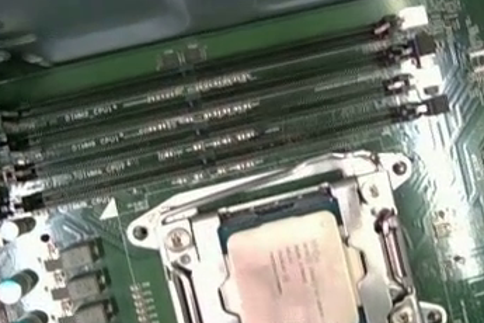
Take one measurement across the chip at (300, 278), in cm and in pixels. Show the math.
Physical span ≈ 4.6 cm
Edge pixels: (225, 300), (354, 264)
Span in the image = sqrt((354 - 225)^2 + (300 - 264)^2) = 134 px
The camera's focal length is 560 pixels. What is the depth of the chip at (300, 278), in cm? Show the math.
Depth = focal length * physical span / span in the image = 560 * 4.6 / 134 = 19.2 cm
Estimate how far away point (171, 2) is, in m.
0.161
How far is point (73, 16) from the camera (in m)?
0.156
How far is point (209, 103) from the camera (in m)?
0.194
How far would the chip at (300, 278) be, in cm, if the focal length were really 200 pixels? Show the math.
Depth = focal length * physical span / span in the image = 200 * 4.6 / 134 = 6.9 cm
